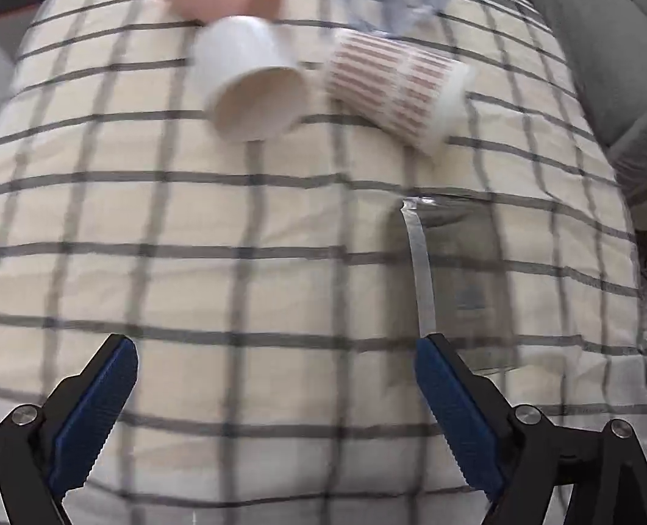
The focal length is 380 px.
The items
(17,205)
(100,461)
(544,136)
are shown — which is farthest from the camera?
(544,136)

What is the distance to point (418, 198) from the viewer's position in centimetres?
24.0

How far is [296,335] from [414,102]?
0.151 meters

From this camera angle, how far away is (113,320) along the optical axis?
19.2 cm

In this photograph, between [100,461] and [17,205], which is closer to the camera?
[100,461]

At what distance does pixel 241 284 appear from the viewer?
20.9cm

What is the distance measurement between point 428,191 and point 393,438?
0.516 ft

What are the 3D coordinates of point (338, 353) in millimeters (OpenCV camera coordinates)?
(9, 51, 207)

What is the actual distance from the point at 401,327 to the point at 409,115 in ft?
0.410

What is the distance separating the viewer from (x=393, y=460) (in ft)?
0.641

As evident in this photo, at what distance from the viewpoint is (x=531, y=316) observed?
23.0 centimetres

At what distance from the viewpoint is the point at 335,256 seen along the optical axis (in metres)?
0.221

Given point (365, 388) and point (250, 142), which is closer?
point (365, 388)

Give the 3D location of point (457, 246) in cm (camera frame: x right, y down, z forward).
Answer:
(8.8, -0.9, 23.5)

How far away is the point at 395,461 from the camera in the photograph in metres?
0.195

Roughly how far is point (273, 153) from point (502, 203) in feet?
0.546

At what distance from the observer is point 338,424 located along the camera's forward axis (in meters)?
0.197

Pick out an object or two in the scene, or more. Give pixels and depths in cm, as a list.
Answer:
- checked cloth (171, 262): 20.6 cm
- white cup (250, 79): 18.0 cm
- plaid cup (396, 91): 20.3 cm
